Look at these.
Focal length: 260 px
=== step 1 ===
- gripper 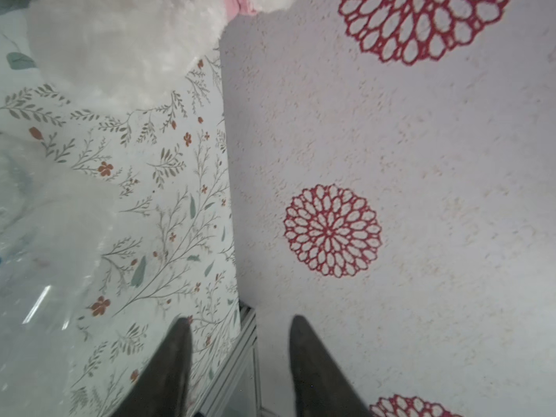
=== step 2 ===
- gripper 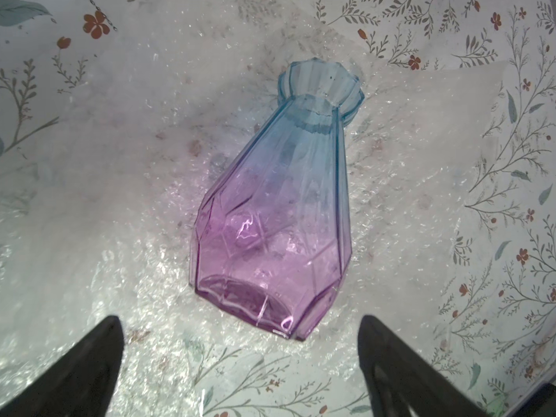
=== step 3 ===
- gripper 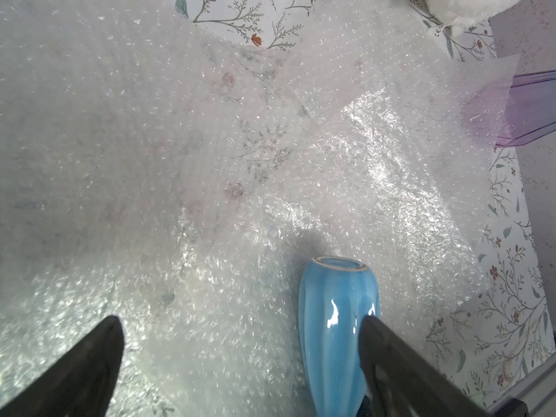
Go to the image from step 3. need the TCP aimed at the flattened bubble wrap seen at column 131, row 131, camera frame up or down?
Up
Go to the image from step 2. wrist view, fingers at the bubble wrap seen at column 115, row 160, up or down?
Up
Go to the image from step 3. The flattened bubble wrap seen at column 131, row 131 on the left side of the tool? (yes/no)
Yes
